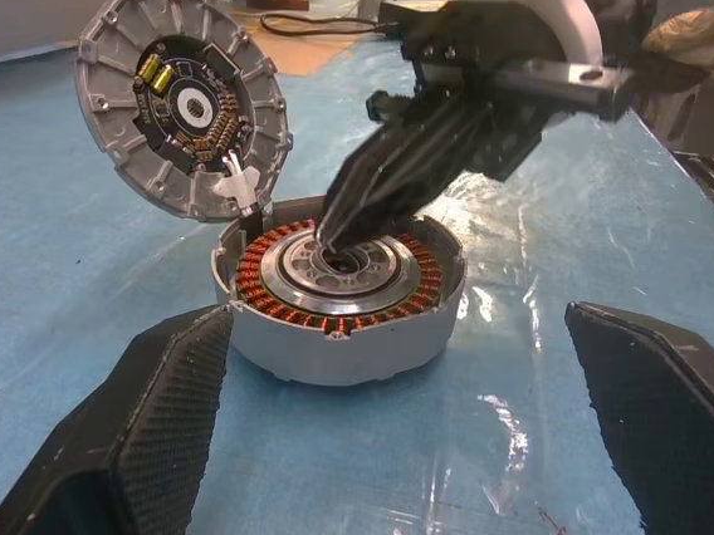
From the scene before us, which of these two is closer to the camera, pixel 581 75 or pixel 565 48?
pixel 581 75

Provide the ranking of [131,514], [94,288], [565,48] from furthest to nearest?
1. [94,288]
2. [565,48]
3. [131,514]

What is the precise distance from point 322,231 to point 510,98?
0.250 feet

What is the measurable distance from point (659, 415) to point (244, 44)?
20.2 cm

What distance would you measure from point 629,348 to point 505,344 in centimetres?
12.3

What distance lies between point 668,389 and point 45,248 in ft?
0.855

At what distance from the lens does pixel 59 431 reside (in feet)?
0.198

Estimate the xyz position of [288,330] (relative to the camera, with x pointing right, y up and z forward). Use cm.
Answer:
(-2.0, -1.9, 14.7)

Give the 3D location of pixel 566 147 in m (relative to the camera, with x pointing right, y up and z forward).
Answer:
(0.171, 0.098, 0.405)

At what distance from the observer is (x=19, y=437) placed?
0.498ft

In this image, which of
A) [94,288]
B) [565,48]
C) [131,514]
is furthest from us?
[94,288]

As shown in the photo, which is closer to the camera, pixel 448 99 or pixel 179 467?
pixel 179 467

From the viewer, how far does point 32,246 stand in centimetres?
23.8

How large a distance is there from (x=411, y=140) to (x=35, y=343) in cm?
15.9

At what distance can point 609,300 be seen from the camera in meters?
0.231

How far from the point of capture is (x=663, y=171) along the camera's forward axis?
374 mm

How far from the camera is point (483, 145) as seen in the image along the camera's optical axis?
0.579 ft

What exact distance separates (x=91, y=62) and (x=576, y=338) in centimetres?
16.6

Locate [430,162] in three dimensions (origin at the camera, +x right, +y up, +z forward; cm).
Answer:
(2.4, 3.4, 16.3)

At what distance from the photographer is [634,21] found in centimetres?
17.8

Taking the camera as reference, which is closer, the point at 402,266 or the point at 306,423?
the point at 306,423

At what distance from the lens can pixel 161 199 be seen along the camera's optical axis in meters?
0.173

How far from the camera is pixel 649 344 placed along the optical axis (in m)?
0.076
